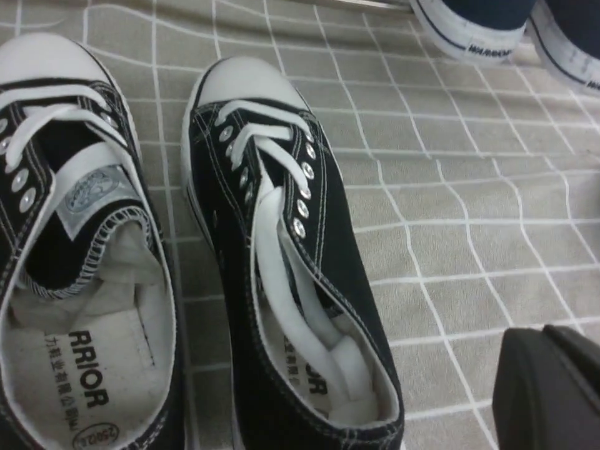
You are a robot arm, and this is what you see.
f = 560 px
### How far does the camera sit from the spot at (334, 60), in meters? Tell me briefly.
Around 0.46 m.

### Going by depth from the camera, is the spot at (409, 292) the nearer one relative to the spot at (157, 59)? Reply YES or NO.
YES

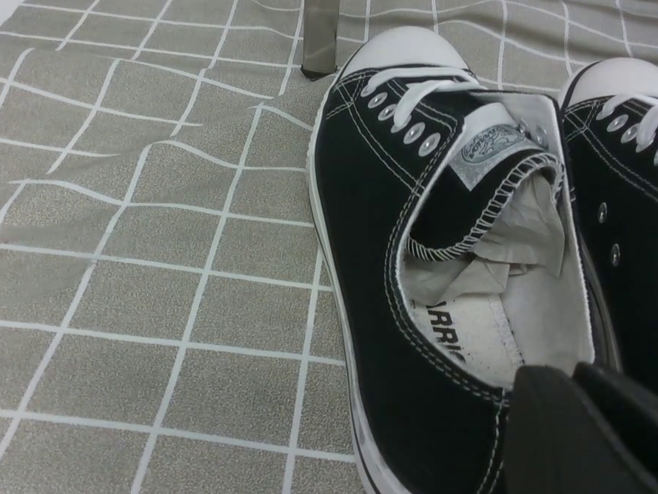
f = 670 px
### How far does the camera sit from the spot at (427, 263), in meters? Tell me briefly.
Around 0.24 m.

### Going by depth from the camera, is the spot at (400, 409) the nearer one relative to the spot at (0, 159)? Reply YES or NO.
YES

